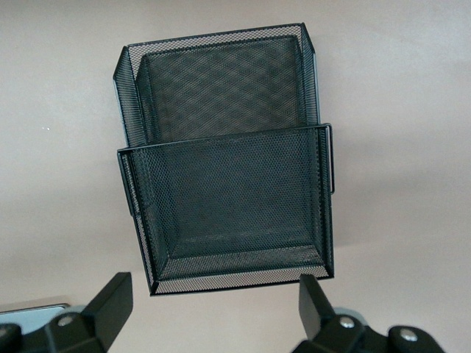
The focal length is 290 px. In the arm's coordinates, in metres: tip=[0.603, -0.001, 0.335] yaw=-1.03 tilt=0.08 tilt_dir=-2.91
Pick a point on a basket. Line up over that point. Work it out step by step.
Basket: at (228, 198)
Spot straight below the gripper: (234, 174)
Error right in the picture ≈ -0.010 m
Error up in the picture ≈ -0.043 m
Picture right, in the arm's axes = (cos(yaw), sin(yaw)) = (cos(-1.03), sin(-1.03)) = (0.515, -0.857)
Picture up, in the arm's axes = (-sin(yaw), cos(yaw)) = (0.857, 0.515)
Move = error right × picture right + error up × picture up = -0.010 × (0.515, -0.857) + (-0.043) × (0.857, 0.515) = (-0.042, -0.014) m
Goal = tip + move = (0.603, -0.001) + (-0.042, -0.014) = (0.561, -0.015) m
Length of the move = √((-0.042)² + (-0.014)²) = 0.044 m
Lined up to begin with (within 0.02 m)? 0.044 ≥ 0.02, so no
